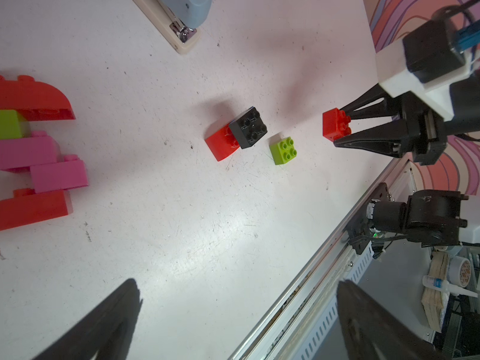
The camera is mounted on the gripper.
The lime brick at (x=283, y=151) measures 1.4 inches across.
